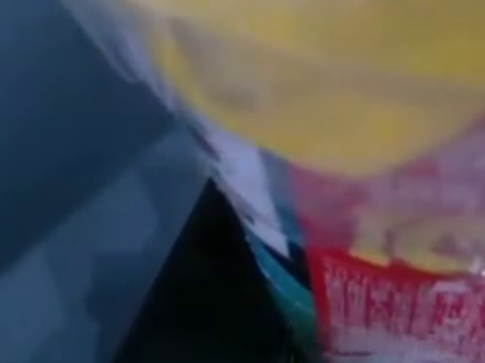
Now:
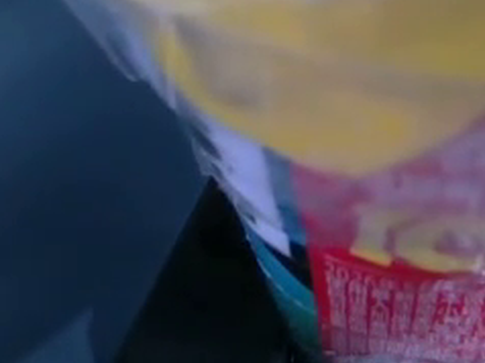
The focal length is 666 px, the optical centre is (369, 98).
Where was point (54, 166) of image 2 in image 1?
out of view
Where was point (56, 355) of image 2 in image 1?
out of view
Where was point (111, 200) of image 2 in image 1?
[3, 210]
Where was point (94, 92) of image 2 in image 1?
out of view
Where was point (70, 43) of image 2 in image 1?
out of view
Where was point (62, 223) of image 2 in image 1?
out of view
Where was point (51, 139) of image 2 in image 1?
out of view
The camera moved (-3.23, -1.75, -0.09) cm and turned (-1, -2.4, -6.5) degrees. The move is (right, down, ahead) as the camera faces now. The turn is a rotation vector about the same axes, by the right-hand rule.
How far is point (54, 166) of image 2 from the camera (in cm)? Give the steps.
Match in image 1: out of view, so can't triangulate
Depth by eye ≈ 26.7 cm
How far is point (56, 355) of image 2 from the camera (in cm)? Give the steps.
Match in image 1: out of view, so can't triangulate
Depth by eye ≈ 22.9 cm
